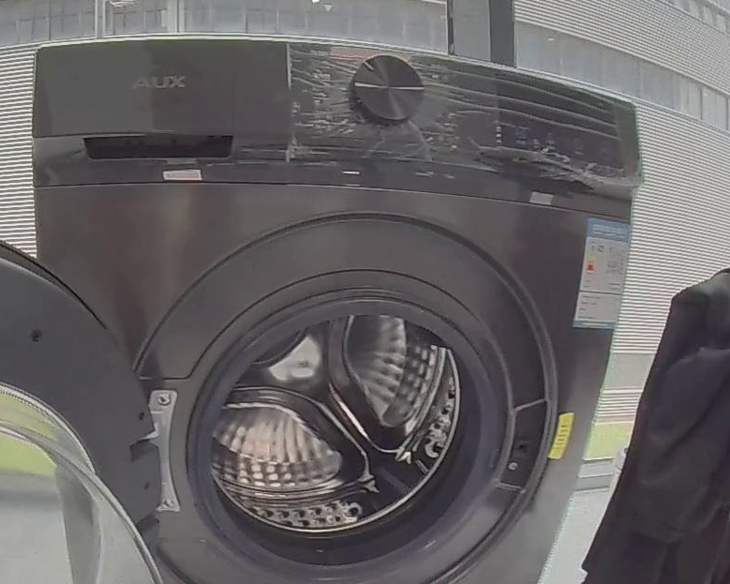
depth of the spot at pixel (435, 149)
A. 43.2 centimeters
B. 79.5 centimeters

A

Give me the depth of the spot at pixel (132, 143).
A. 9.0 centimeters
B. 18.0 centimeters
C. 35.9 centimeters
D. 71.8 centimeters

C

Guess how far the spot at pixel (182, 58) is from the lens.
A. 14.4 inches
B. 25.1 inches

A

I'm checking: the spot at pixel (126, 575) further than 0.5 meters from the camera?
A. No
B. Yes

A

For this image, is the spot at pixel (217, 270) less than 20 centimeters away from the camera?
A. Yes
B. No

B

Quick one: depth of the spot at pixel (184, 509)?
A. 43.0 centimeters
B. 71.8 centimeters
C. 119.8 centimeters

A

